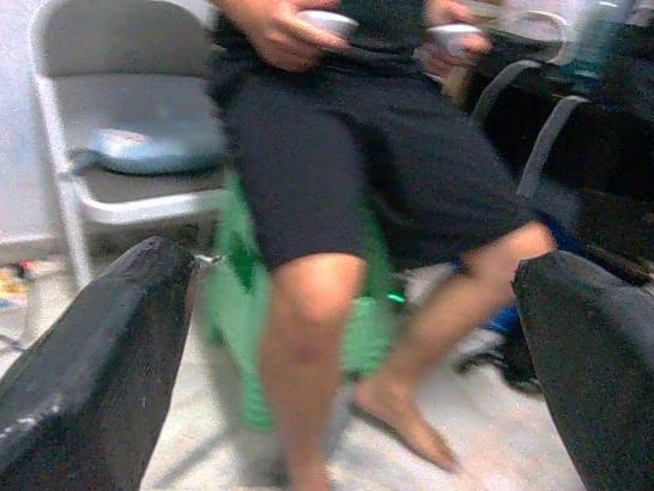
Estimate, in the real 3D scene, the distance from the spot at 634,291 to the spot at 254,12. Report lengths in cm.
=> Around 66.7 cm
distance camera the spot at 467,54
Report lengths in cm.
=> Around 75.9 cm
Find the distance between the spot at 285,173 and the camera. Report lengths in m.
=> Around 0.639 m
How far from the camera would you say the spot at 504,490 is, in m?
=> Around 0.926 m
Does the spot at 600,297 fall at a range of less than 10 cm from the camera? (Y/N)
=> Y
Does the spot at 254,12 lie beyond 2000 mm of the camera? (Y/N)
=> N
